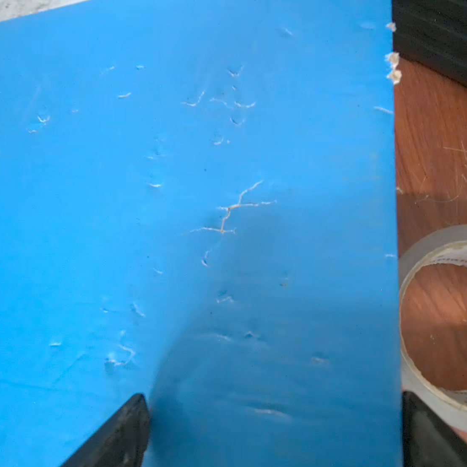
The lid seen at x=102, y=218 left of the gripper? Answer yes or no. Yes
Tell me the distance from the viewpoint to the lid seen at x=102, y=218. About 117mm
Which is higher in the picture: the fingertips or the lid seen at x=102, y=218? The lid seen at x=102, y=218
